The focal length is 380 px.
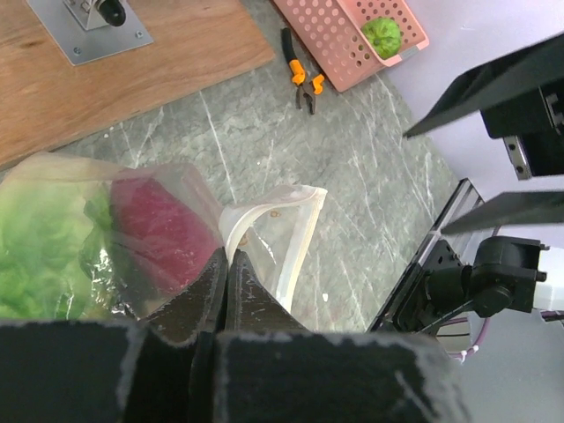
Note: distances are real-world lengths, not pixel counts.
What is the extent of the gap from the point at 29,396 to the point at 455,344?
63.8 centimetres

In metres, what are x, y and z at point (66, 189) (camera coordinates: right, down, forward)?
(-0.141, -0.014, 0.238)

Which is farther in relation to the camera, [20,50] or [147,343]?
[20,50]

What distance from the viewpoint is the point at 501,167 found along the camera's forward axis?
2.368ft

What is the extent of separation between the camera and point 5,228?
0.719ft

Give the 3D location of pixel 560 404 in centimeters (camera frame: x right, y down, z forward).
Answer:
(49.3, 34.4, 71.3)

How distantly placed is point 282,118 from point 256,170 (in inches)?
3.91

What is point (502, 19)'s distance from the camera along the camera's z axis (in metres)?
0.607

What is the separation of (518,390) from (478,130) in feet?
1.448

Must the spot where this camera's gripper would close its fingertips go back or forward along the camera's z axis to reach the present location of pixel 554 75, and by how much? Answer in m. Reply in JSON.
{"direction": "forward", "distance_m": 0.096}

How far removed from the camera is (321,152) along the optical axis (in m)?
0.542

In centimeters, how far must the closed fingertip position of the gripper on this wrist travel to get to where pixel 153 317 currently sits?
6.9

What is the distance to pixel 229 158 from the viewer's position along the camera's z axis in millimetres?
444

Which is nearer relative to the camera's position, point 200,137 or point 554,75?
point 554,75

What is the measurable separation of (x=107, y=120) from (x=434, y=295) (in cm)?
47.4

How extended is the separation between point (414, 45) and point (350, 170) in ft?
0.762

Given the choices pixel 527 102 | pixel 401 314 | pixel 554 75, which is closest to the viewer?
pixel 554 75

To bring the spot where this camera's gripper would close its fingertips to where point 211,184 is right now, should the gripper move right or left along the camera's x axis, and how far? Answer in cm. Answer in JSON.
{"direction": "left", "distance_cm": 5.9}

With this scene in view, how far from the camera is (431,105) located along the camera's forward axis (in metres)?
0.724

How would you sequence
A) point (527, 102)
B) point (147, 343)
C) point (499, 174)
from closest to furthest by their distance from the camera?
point (147, 343)
point (527, 102)
point (499, 174)

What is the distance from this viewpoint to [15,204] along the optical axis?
22.7 centimetres

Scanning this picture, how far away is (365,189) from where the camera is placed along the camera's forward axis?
574 mm

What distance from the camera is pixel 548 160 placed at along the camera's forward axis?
1.012ft

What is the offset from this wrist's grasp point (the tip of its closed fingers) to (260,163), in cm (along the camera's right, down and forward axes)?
(-0.8, -7.7, 32.2)

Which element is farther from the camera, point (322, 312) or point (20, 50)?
point (322, 312)

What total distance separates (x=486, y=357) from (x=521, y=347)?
4.64 inches

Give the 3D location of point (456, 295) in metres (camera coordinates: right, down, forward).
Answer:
(0.231, 0.112, 0.525)
